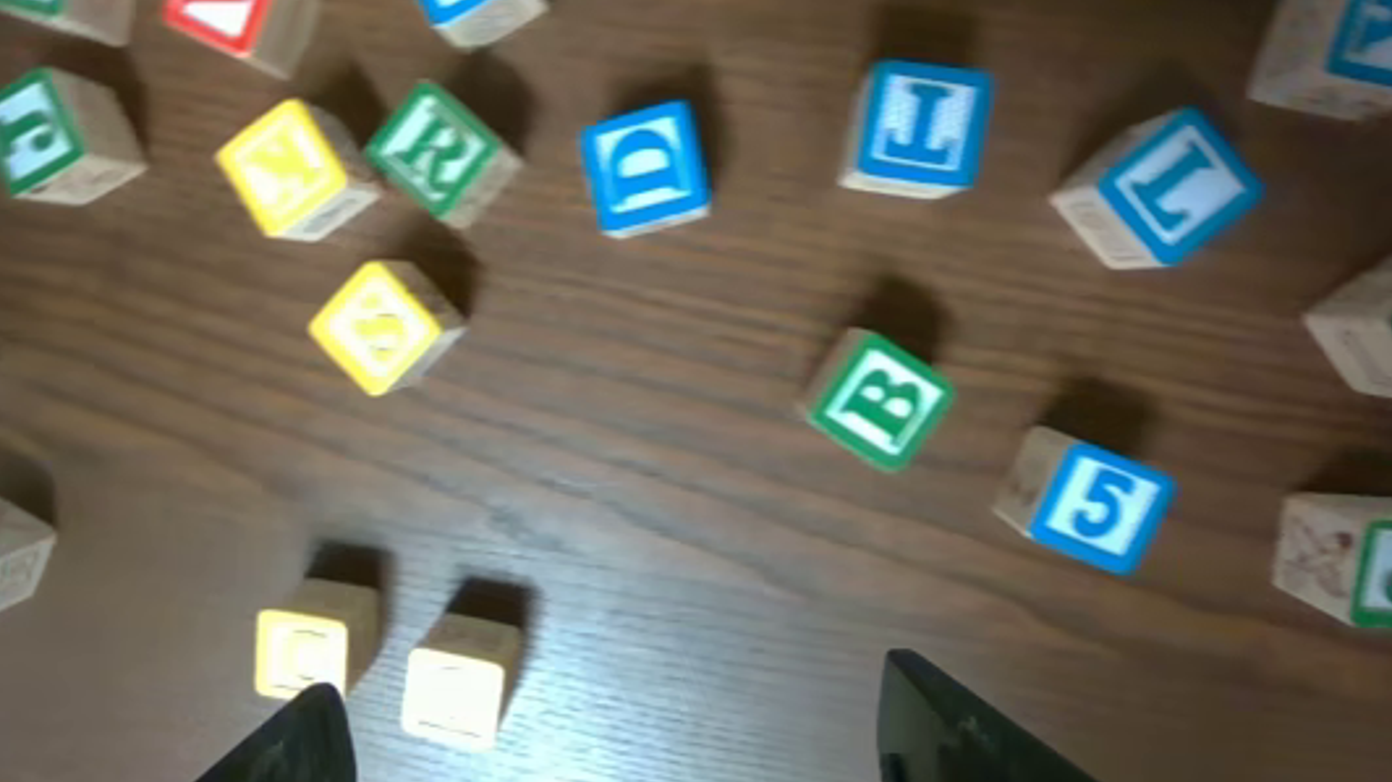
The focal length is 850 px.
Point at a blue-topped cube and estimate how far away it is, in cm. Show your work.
Location: (644, 168)
Opposite edges: (588, 184), (703, 156)
Apparent size = √((703 − 588)² + (184 − 156)²) = 118 px
True size ≈ 3.2 cm
Distance = focal length × true size / apparent size = 850 × 3.2 / 118 = 23.1 cm
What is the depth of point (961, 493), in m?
0.267
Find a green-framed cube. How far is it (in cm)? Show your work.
Location: (443, 155)
Opposite edges: (412, 194), (475, 118)
Apparent size = √((475 − 412)² + (194 − 118)²) = 99 px
True size ≈ 2.8 cm
Distance = focal length × true size / apparent size = 850 × 2.8 / 99 = 24.0 cm
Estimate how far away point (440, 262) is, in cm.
27.8
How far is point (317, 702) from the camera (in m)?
0.086
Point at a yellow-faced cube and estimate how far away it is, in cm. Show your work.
Location: (391, 325)
Opposite edges: (344, 370), (431, 283)
Apparent size = √((431 − 344)² + (370 − 283)²) = 123 px
True size ≈ 3.8 cm
Distance = focal length × true size / apparent size = 850 × 3.8 / 123 = 26.3 cm
